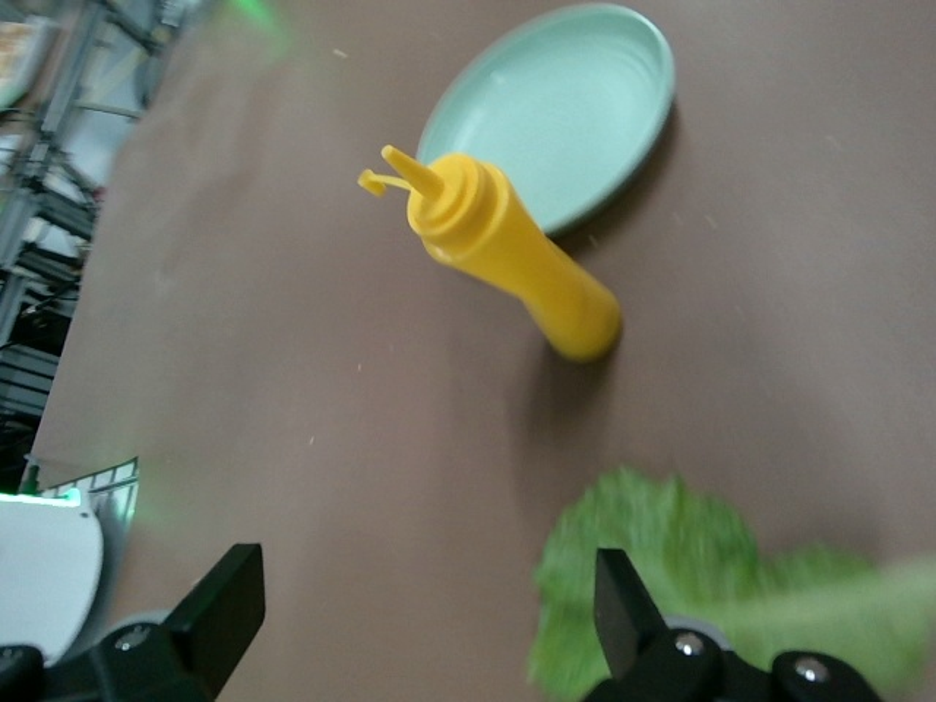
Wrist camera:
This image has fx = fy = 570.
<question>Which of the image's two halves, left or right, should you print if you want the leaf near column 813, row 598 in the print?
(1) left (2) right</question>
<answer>(2) right</answer>
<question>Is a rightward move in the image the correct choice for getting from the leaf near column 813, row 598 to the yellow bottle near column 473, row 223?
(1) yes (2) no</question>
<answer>(2) no</answer>
